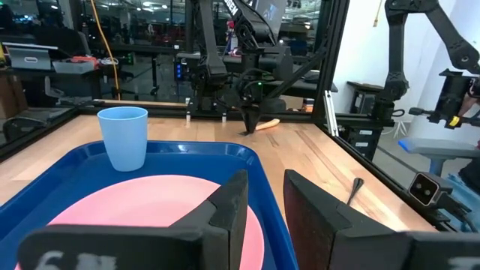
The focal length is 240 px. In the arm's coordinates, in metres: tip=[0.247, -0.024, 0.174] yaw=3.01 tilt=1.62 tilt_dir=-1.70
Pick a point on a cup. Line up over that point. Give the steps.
Cup: pixel (122, 120)
Going straight down, the gripper lands: below the picture
Offset right in the picture ≈ -0.203 m
Offset up in the picture ≈ 0.289 m
Picture right, in the arm's axes = (cos(yaw), sin(yaw)) = (cos(3.01), sin(3.01)) = (-0.991, 0.131)
Picture up, in the arm's axes = (-sin(yaw), cos(yaw)) = (-0.131, -0.991)
Move = offset right × picture right + offset up × picture up = -0.203 × (-0.991, 0.131) + 0.289 × (-0.131, -0.991) = (0.163, -0.313) m
Target = tip + move = (0.247, -0.024) + (0.163, -0.313) = (0.410, -0.337) m
Length of the move = √(0.163² + (-0.313)²) = 0.353 m
Lined up already (within 0.02 m)? 0.353 ≥ 0.02, so no
